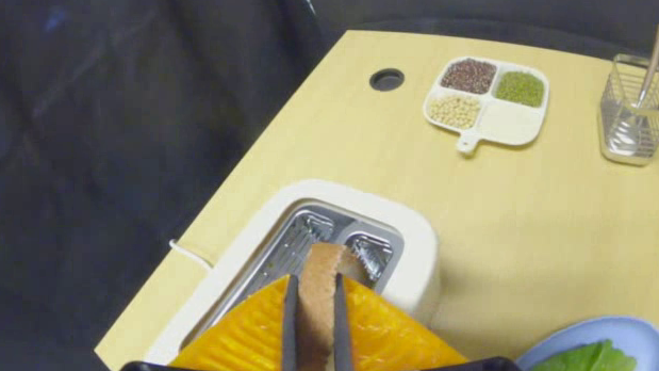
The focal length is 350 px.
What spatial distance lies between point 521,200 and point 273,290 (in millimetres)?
312

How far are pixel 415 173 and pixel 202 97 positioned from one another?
450 millimetres

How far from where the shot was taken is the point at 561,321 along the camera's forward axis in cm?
25.8

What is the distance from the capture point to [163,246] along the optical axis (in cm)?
67.8

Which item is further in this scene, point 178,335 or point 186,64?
point 186,64

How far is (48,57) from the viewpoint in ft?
1.234

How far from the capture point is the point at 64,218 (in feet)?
1.608

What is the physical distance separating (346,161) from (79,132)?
0.443 metres

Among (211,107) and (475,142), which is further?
(211,107)

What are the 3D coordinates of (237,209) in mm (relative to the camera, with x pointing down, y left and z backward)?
(39, 123, -459)

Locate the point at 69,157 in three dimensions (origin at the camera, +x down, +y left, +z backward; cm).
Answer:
(-4.0, 43.7, -47.0)

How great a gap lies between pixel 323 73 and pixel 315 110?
0.363 ft

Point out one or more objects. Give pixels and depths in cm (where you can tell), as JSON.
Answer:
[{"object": "toaster", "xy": [413, 262], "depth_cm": 16.9}, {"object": "utensil basket", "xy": [629, 122]}, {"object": "bread slice", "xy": [322, 281]}]

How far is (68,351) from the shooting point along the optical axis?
54.3 cm

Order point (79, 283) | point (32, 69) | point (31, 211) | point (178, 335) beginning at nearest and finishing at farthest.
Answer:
1. point (178, 335)
2. point (32, 69)
3. point (31, 211)
4. point (79, 283)

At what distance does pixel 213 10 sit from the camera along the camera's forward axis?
56.6 centimetres

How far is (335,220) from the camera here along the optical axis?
20.8 cm

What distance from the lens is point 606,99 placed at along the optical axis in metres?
0.317
